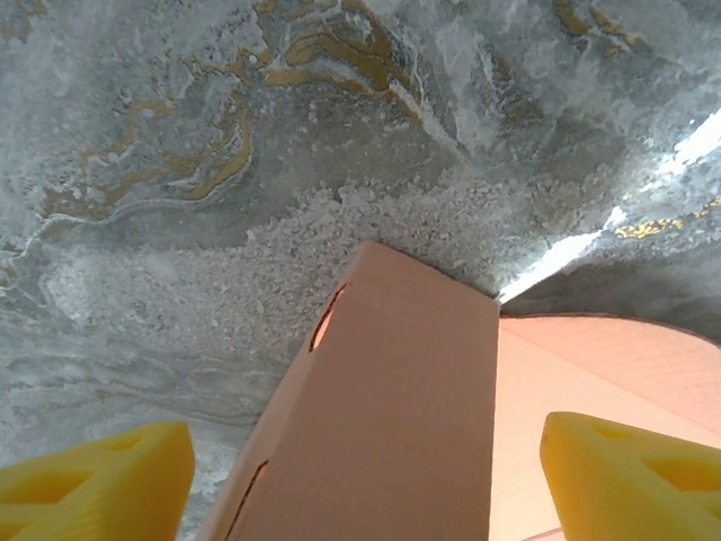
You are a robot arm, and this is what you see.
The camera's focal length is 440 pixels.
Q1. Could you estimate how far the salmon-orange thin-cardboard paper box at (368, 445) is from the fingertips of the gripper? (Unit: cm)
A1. 1.3 centimetres

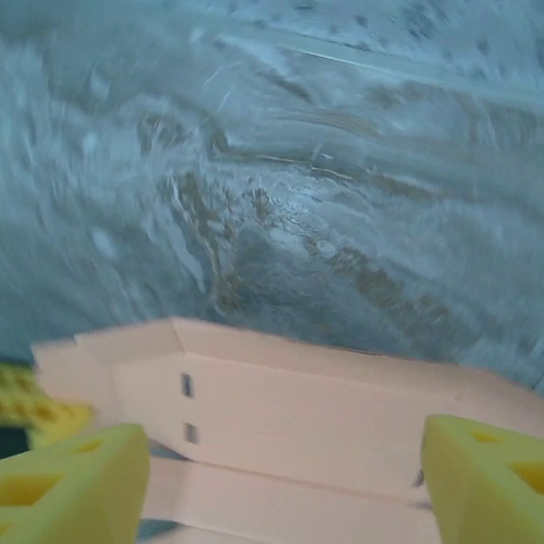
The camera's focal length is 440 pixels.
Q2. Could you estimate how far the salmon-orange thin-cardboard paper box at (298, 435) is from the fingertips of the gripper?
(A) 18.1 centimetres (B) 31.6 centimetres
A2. A

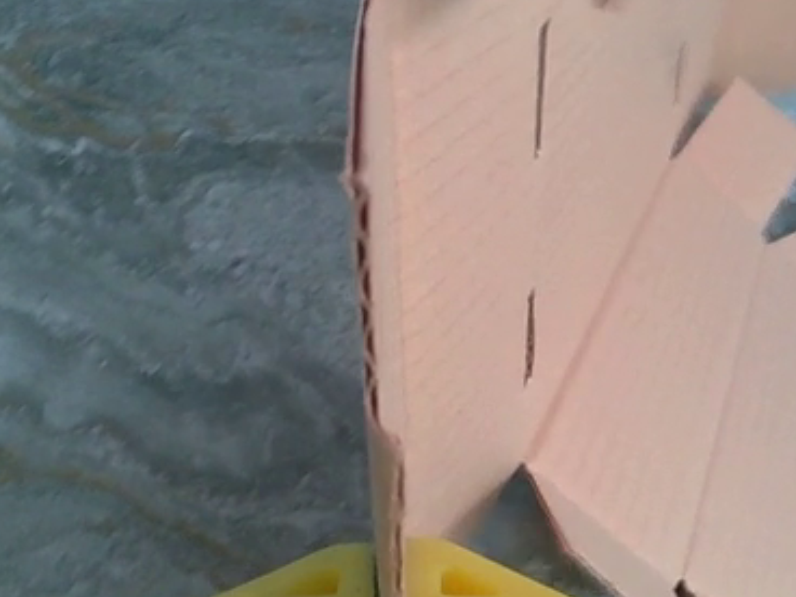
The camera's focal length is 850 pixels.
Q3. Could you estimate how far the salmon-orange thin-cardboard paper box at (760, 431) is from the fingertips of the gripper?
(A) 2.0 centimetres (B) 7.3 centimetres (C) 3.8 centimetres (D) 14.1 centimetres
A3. D

